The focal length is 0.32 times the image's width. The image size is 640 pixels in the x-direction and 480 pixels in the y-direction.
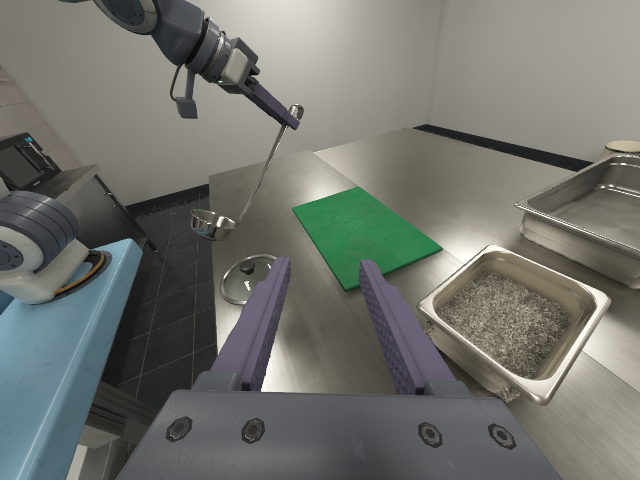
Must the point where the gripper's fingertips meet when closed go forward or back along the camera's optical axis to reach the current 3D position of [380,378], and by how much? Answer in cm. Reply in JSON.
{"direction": "forward", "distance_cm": 23.8}

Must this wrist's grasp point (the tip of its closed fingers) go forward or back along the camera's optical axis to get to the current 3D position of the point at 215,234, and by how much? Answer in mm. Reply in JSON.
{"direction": "forward", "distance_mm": 232}

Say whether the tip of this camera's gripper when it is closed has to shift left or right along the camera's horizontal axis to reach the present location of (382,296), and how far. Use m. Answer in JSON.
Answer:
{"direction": "right", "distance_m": 0.029}

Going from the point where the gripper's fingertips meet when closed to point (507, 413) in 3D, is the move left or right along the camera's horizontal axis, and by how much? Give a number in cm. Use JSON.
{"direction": "right", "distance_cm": 4.0}

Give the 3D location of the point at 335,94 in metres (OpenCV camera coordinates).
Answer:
(0.225, -2.109, 3.292)

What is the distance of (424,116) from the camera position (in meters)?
4.059

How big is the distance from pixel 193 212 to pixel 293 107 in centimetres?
27.0

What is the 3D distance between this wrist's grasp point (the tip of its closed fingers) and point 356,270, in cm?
43.6

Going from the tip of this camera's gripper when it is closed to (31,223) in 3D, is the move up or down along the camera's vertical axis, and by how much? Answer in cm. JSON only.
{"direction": "up", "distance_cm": 4.5}

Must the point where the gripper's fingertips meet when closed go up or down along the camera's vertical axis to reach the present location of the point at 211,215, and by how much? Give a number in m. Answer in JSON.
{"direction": "up", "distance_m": 0.071}

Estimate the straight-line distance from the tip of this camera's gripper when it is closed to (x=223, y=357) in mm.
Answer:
99

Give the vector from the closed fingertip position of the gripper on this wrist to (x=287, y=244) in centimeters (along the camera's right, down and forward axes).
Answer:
(-10.8, -0.7, 56.4)

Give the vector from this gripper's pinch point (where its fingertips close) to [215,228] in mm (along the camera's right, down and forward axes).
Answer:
(-185, -41, 226)

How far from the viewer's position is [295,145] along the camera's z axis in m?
3.475

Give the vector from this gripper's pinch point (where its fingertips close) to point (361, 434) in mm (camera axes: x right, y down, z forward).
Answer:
(5, 19, -120)

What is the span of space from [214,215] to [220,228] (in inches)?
3.23

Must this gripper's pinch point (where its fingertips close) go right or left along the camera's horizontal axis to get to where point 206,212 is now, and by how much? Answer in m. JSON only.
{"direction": "left", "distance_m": 0.229}

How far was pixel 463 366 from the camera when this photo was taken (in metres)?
0.389

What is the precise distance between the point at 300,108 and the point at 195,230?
0.301 m

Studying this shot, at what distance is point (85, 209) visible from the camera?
1.563 metres
